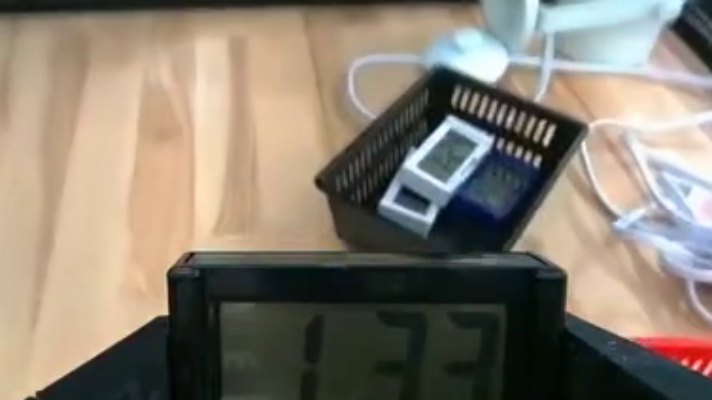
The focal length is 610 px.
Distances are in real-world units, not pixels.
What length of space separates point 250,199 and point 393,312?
0.324m

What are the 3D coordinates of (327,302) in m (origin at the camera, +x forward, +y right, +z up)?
(0.093, -0.004, -0.016)

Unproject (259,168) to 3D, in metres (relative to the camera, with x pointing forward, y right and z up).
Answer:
(0.429, -0.068, 0.021)

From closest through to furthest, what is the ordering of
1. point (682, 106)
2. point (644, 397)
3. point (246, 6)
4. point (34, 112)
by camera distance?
1. point (644, 397)
2. point (34, 112)
3. point (682, 106)
4. point (246, 6)

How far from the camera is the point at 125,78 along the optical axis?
486 mm

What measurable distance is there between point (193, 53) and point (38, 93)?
0.419ft

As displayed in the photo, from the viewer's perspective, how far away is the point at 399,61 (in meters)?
0.535

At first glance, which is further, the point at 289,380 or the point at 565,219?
the point at 565,219

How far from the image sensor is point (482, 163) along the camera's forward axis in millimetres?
421

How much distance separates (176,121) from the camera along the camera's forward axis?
0.454m

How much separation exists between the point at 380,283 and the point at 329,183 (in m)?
0.259

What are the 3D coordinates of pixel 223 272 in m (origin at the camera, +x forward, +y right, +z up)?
(0.093, -0.020, -0.011)

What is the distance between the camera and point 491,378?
9.5 centimetres

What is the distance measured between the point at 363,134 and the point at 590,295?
16.8 cm

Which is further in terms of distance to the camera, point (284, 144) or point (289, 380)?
point (284, 144)

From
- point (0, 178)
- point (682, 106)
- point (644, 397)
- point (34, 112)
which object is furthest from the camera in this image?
point (682, 106)

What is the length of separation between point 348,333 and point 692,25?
0.615m

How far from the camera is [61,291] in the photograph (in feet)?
1.118

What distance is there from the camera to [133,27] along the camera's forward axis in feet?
1.754

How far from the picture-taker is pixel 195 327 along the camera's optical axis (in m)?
0.092

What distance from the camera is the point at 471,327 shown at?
0.312 feet

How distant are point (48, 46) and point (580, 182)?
1.436 ft
